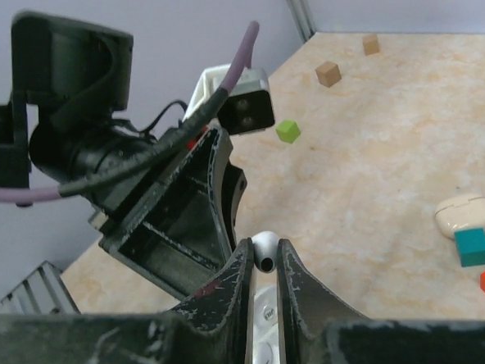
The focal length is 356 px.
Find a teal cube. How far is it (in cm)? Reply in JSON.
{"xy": [472, 246], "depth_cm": 32.0}
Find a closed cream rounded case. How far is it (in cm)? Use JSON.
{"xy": [466, 214], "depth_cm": 34.5}
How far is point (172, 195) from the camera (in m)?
0.208
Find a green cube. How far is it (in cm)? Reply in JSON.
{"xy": [287, 130], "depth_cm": 55.3}
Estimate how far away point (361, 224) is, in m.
0.415
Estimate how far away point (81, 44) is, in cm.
21.6
